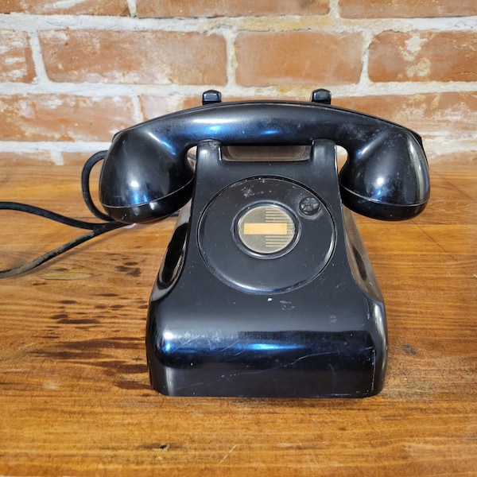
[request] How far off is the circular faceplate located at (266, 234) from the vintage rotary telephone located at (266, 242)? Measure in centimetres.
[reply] Just about 0.7 cm.
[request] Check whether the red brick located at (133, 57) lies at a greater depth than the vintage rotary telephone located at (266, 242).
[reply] Yep
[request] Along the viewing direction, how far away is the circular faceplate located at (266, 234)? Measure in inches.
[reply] Around 20.6 in.
